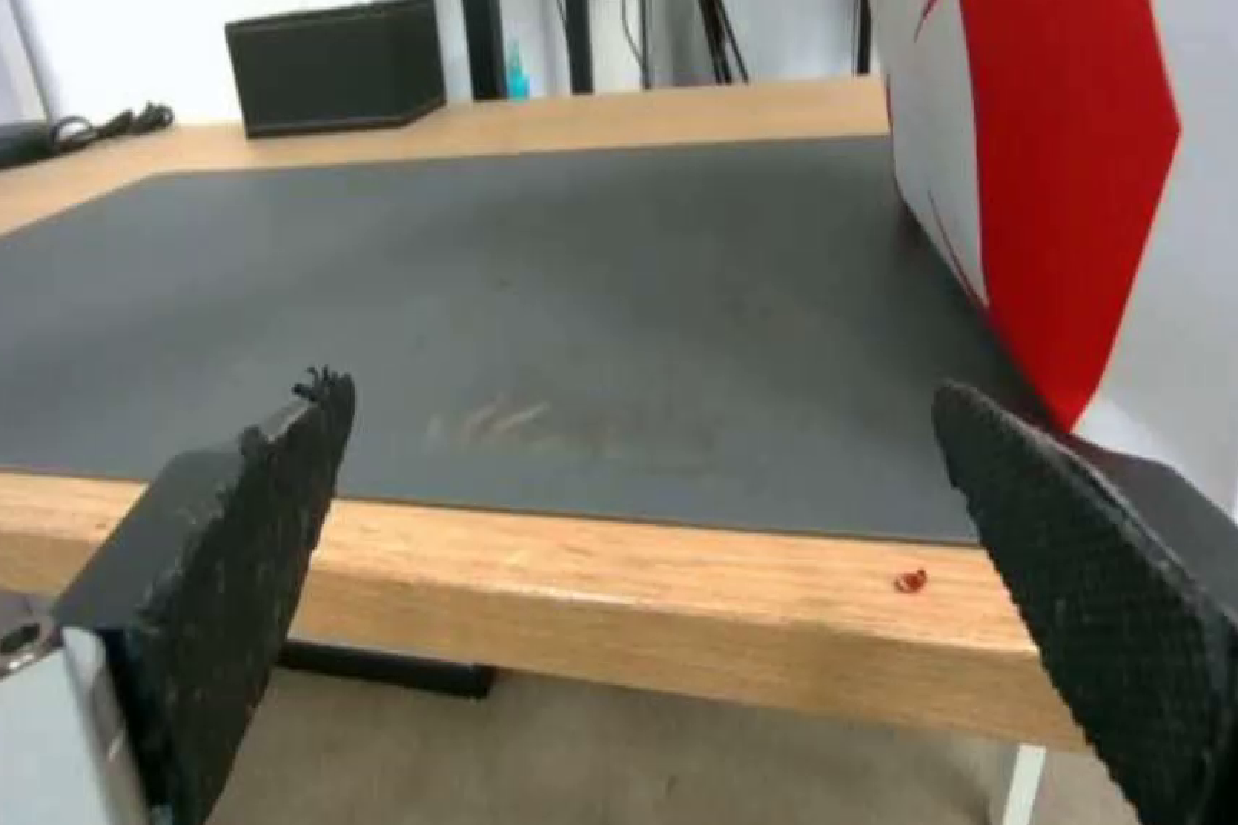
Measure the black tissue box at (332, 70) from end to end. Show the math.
True size ≈ 22.6 cm
Edge pixels: (236, 83), (439, 56)
Size in the image = √((439 − 236)² + (83 − 56)²) = 205 px
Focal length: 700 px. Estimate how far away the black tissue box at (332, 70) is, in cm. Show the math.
Distance = focal length × true size ÷ size in the image = 700 × 22.6 ÷ 205 = 77.2 cm
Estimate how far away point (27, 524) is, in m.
0.251
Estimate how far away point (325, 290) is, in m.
0.387
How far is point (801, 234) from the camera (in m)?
0.373
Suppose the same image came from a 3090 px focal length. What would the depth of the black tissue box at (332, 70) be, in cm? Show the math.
Distance = focal length × true size ÷ size in the image = 3090 × 22.6 ÷ 205 = 340.7 cm
